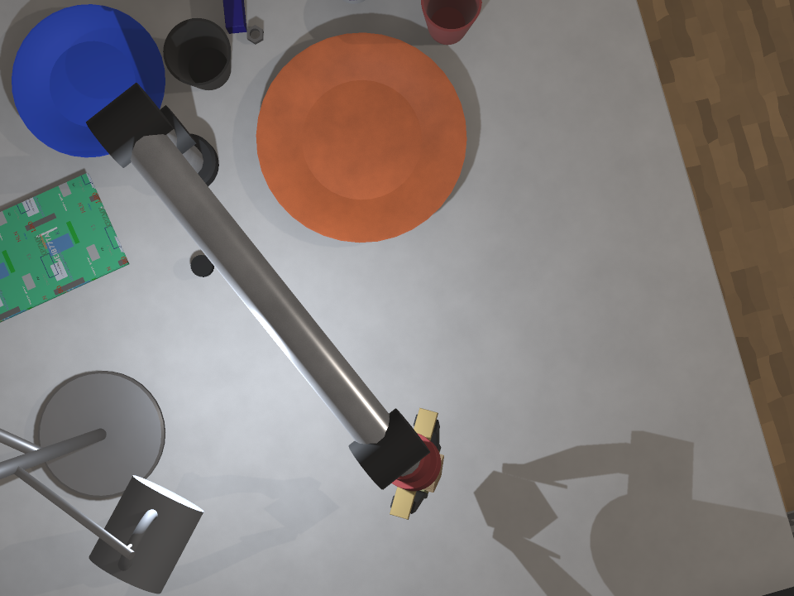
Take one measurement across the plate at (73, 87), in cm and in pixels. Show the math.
Physical size ≈ 18.6 cm
Opposite edges: (28, 129), (142, 27)
Size in pixels = √((142 − 28)² + (129 − 27)²) = 153 px
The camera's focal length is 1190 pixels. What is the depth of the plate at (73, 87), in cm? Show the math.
Distance from the camera = focal length × physical size ÷ size in pixels = 1190 × 18.6 ÷ 153 = 144.7 cm
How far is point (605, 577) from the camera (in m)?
1.457
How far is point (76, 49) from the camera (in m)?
1.469
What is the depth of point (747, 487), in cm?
145.9
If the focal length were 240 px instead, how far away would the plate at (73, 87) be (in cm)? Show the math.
Distance from the camera = focal length × physical size ÷ size in pixels = 240 × 18.6 ÷ 153 = 29.2 cm
